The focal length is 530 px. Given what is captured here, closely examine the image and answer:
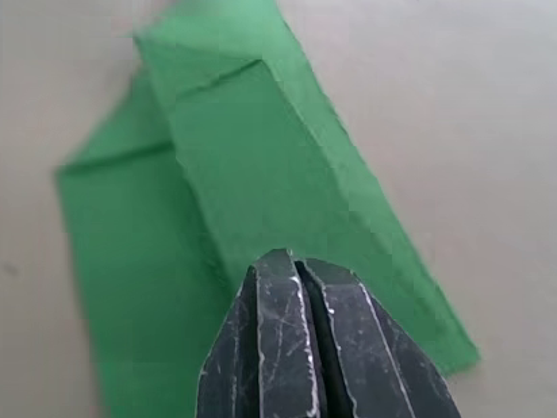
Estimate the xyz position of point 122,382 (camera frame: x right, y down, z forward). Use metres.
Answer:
(-0.029, 0.032, 0.096)

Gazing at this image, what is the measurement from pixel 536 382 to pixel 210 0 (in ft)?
0.440

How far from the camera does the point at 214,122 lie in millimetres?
132

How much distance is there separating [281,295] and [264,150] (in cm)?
5.7

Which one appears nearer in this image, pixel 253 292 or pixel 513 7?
pixel 253 292

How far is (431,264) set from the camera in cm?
11.7

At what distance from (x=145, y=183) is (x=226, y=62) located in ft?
0.146

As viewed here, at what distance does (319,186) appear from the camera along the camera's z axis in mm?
123

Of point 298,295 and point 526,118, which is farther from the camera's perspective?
point 526,118

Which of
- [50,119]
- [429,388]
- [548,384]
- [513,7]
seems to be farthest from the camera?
[513,7]

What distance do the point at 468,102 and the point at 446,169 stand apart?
0.026 metres

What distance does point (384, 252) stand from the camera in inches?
4.52

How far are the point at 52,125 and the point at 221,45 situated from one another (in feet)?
0.171

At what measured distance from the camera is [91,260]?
11.0 centimetres

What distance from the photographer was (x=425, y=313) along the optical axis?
0.109m

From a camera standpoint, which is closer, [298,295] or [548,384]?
[298,295]

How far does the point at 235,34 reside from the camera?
0.507ft

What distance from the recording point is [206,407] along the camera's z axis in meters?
0.062

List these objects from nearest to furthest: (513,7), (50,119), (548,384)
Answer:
1. (548,384)
2. (50,119)
3. (513,7)

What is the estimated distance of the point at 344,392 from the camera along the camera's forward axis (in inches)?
2.37

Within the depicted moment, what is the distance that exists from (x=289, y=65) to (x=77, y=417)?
0.338ft

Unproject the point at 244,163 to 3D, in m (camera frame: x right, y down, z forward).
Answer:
(-0.008, -0.011, 0.124)

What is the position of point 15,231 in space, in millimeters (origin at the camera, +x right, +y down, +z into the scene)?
(-57, 5, 112)
